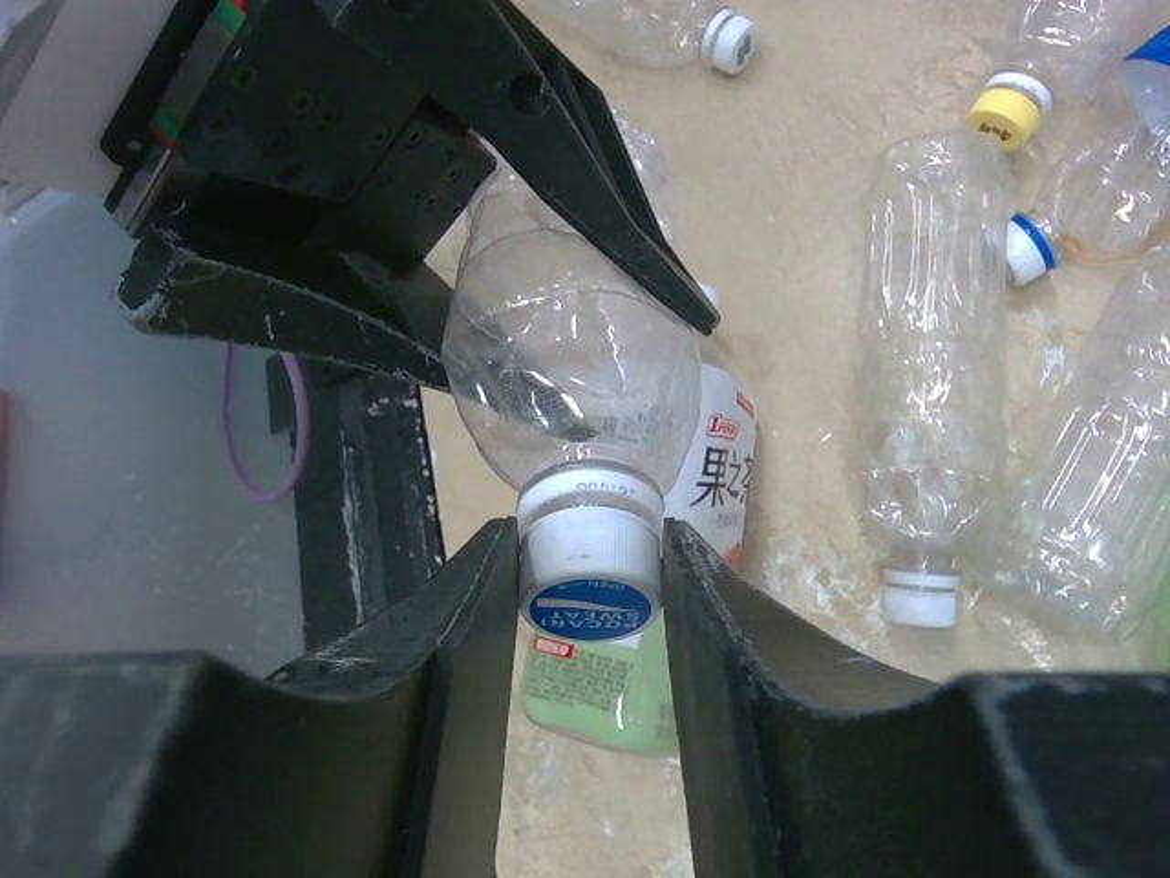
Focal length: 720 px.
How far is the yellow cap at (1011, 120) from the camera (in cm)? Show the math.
True span ≈ 2.8 cm
Edges: (980, 98), (1031, 134)
Apparent span = sqrt((1031 - 980)^2 + (134 - 98)^2) = 62 px
Depth = focal length * true span / apparent span = 720 * 2.8 / 62 = 32.5 cm
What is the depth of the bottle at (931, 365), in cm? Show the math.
True span ≈ 20.8 cm
Edges: (928, 626), (935, 136)
Apparent span = sqrt((935 - 928)^2 + (626 - 136)^2) = 490 px
Depth = focal length * true span / apparent span = 720 * 20.8 / 490 = 30.6 cm
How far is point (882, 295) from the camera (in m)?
0.311
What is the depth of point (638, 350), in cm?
16.3
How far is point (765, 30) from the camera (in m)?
0.441
